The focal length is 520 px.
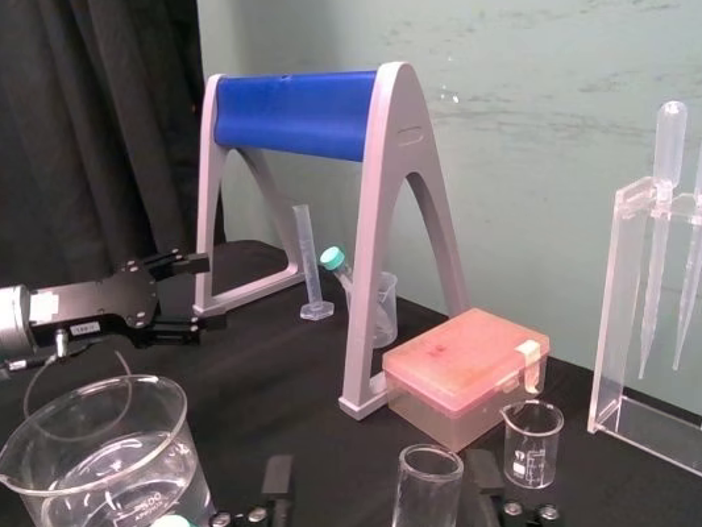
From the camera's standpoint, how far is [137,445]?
307mm

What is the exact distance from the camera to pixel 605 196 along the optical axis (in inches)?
26.37

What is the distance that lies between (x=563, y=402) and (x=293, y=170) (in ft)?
3.043

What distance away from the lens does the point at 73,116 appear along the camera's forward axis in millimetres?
980

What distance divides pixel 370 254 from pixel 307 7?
2.554ft

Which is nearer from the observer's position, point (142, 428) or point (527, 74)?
point (142, 428)

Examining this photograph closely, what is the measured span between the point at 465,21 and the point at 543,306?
433 millimetres

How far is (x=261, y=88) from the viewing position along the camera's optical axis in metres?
0.514

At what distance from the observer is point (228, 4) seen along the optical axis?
1.218 m

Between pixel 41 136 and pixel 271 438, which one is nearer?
pixel 271 438

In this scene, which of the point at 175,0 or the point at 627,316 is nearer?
the point at 627,316

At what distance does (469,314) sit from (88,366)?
16.15 inches

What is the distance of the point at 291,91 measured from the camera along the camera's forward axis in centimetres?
47.7

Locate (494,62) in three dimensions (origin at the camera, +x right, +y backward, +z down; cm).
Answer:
(20.0, -73.6, -28.0)

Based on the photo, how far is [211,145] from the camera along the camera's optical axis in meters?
0.589

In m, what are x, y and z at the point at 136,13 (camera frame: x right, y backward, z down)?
(-0.354, -0.870, -0.411)

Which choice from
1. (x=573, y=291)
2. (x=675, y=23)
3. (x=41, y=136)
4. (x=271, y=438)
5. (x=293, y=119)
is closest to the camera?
(x=271, y=438)

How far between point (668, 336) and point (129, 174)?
95.2 cm

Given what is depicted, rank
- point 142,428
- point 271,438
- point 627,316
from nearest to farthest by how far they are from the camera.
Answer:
point 142,428 → point 627,316 → point 271,438

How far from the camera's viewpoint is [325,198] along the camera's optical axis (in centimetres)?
116.4

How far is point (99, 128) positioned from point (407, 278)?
0.654 meters

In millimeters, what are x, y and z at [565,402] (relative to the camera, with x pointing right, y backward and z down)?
(179, -426, 116)

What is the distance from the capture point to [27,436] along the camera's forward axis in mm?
273
